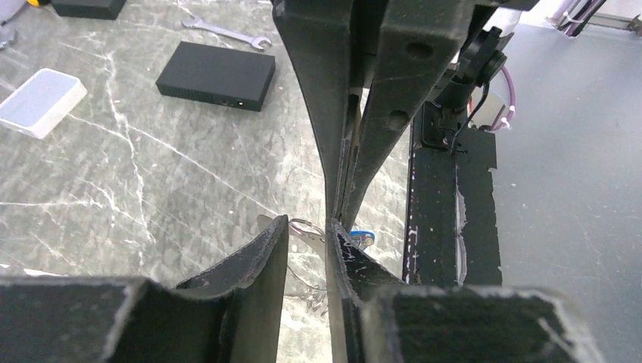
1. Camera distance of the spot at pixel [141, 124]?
I'd estimate 47.7 centimeters.
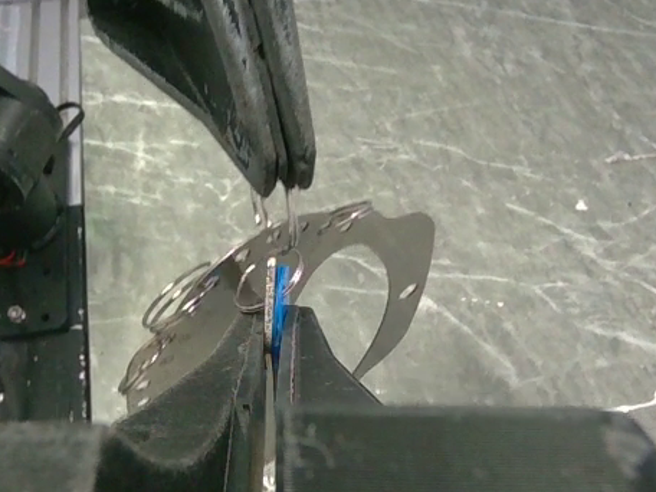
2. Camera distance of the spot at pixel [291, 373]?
I'd estimate 9.8 centimeters.
